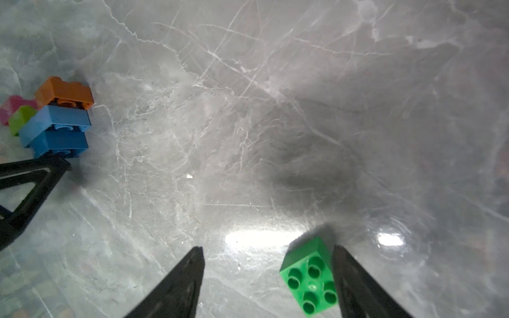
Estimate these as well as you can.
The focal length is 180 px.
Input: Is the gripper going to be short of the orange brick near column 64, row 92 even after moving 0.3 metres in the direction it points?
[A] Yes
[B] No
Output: [B]
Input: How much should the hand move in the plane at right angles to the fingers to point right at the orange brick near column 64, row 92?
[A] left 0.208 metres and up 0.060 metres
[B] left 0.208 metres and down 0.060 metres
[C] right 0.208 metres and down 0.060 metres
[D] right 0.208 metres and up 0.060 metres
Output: [A]
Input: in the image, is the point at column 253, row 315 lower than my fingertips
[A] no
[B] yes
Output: [B]
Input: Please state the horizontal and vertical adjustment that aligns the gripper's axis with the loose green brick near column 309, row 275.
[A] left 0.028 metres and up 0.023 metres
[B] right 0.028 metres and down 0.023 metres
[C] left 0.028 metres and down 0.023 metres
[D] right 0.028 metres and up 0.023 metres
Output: [B]
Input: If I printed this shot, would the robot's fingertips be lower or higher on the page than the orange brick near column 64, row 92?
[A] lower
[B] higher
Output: [A]
